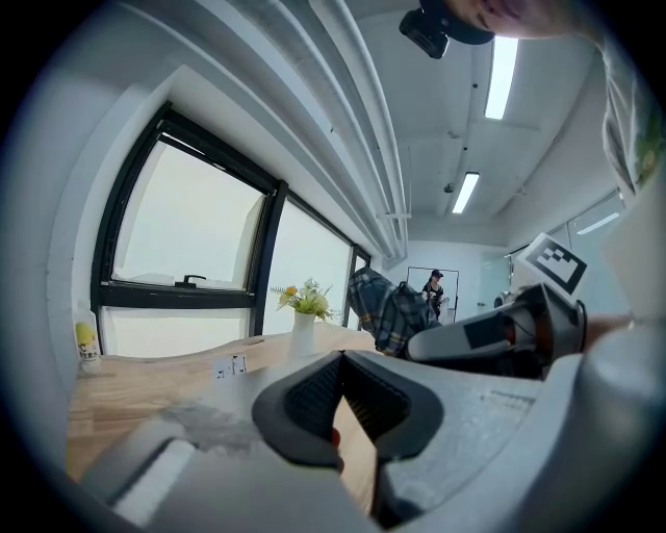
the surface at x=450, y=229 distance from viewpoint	3.1 m
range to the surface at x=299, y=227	1.4 m
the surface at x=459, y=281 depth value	2.8 m
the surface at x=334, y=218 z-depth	1.6 m
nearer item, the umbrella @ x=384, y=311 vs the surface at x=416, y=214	The umbrella @ x=384, y=311
